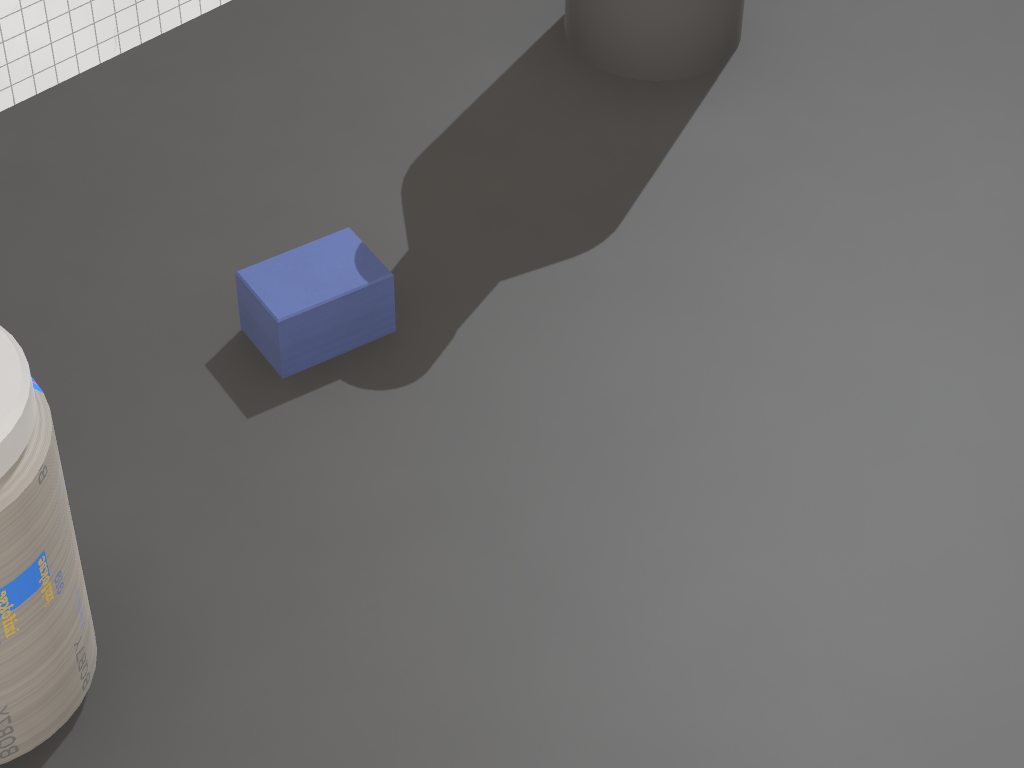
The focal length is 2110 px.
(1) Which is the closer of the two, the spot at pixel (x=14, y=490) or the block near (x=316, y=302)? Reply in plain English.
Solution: Comparing the spot at pixel (x=14, y=490) and the block near (x=316, y=302), the smaller distance from the camera belongs to the spot at pixel (x=14, y=490).
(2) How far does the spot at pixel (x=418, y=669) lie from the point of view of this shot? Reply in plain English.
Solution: Judging by eye, the spot at pixel (x=418, y=669) is 65 centimetres from the camera.
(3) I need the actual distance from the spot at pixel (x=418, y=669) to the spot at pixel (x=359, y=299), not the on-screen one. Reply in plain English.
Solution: Between the spot at pixel (x=418, y=669) and the spot at pixel (x=359, y=299), the distance is 15 centimetres.
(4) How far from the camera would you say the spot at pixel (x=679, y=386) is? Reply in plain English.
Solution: From the viewpoint of this photo, the spot at pixel (x=679, y=386) is 75 centimetres away.
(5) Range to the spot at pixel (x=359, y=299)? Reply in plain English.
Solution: The spot at pixel (x=359, y=299) sits 74 centimetres from the camera.
